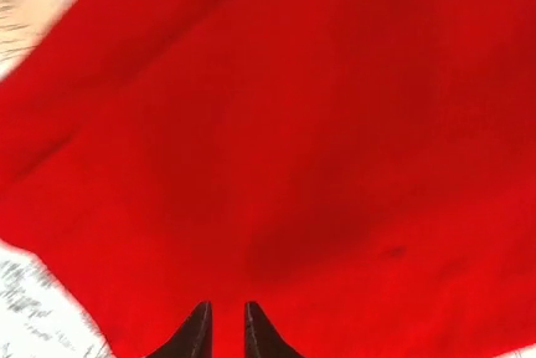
Estimate the distance between the fingertips and the red cloth at x=377, y=149.
approx 6.6 centimetres
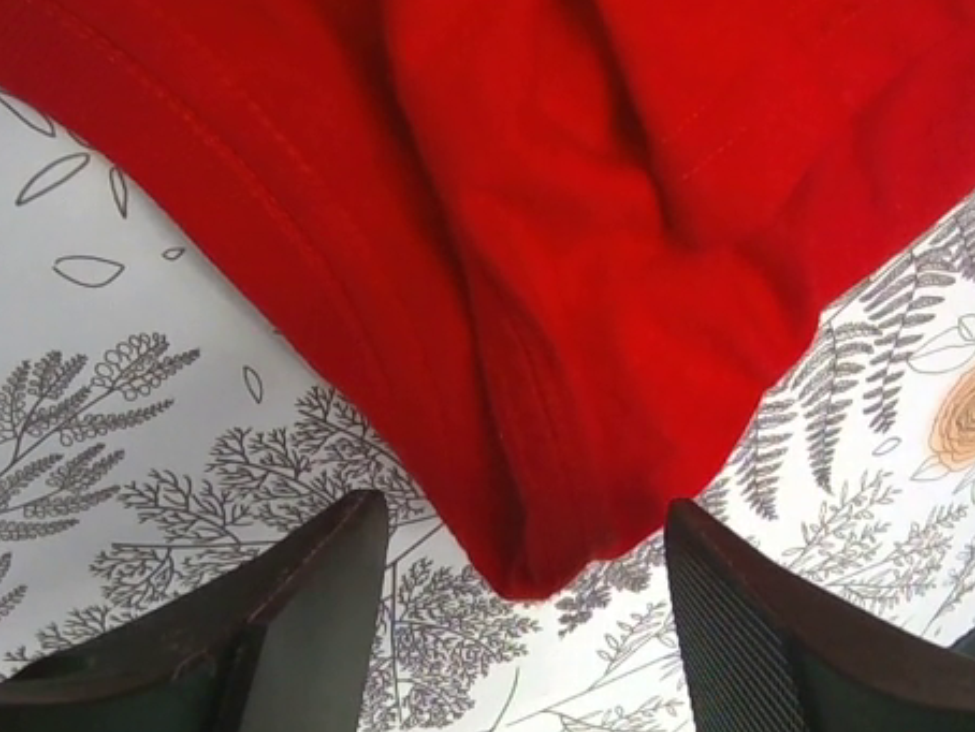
Estimate the distance between the fingertips and the red cloth at x=546, y=157.
approx 6.1 centimetres
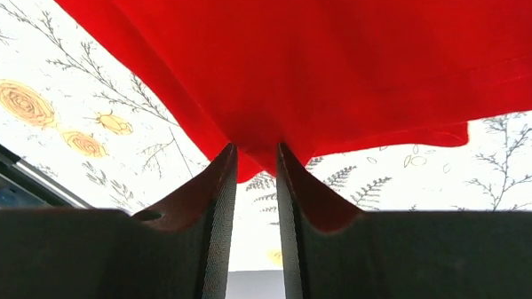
Estimate the distance between the fingertips and the red cloth at x=324, y=20.
approx 6.1 centimetres
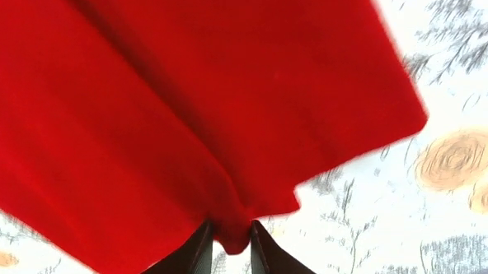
Estimate the distance between the fingertips and the red cloth at x=142, y=109.
approx 6.3 centimetres
